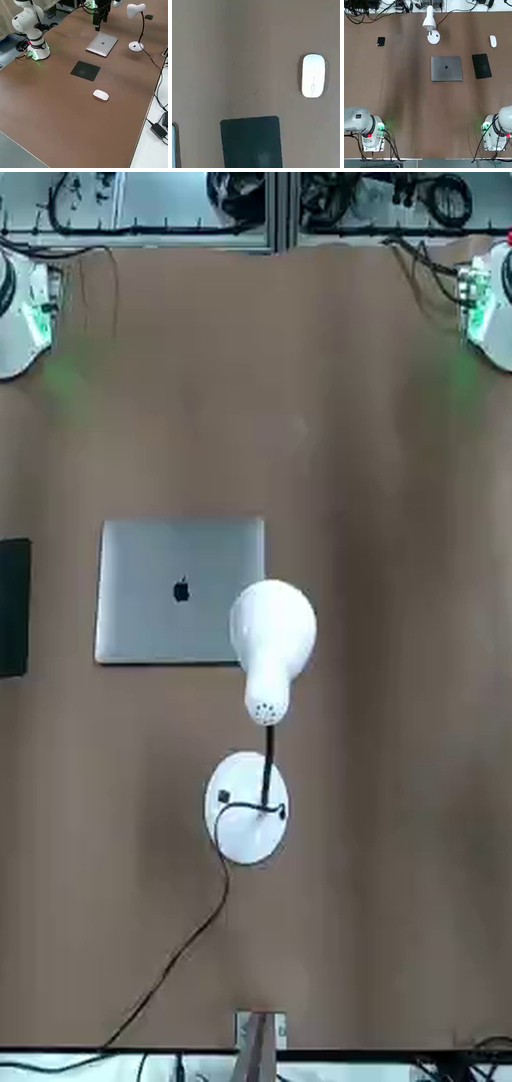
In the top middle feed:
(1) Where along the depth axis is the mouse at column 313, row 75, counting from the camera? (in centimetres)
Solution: 57.4 centimetres
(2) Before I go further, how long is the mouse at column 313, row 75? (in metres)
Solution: 0.115 metres
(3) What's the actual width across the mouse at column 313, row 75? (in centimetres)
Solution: 6.5 centimetres
